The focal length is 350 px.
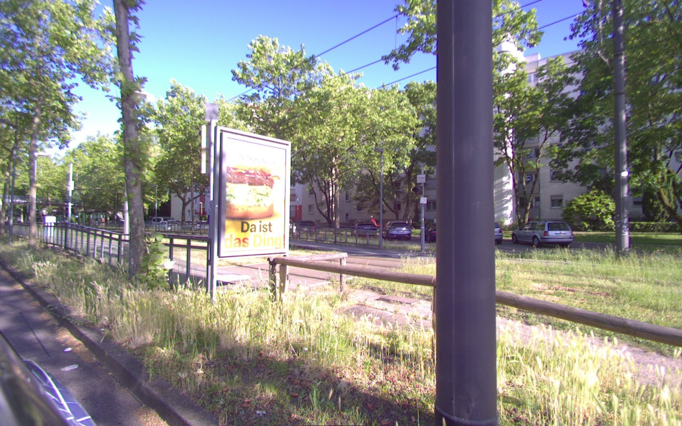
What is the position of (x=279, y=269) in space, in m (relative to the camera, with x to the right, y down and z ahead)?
(-1.59, 1.57, 9.95)

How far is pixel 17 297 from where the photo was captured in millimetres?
6770

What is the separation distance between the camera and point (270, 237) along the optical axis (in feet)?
19.6

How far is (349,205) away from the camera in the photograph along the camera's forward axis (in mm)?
53810

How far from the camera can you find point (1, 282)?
8.57 meters

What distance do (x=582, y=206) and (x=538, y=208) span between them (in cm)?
649

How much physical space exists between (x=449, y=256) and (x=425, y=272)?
16.8 feet

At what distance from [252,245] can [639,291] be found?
676cm

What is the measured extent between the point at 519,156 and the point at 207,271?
1236 inches

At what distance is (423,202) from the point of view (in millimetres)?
46747

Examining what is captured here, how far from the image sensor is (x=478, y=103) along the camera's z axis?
1.93 meters

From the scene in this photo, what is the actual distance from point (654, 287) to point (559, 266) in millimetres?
2747

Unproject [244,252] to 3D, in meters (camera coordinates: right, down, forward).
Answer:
(-1.43, 0.62, 5.57)

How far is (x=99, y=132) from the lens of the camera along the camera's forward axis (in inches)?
1894

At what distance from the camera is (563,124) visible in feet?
89.5

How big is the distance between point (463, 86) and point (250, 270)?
8.51 metres

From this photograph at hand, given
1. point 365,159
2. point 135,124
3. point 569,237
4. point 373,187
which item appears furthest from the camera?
point 373,187

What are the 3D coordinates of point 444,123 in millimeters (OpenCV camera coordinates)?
(638, -503, 2080)

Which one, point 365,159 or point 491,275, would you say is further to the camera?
point 365,159

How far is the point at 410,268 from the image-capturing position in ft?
30.1

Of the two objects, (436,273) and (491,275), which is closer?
(491,275)

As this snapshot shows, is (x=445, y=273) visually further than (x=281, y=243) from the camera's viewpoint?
Yes

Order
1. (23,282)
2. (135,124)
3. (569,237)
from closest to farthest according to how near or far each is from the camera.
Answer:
1. (135,124)
2. (23,282)
3. (569,237)
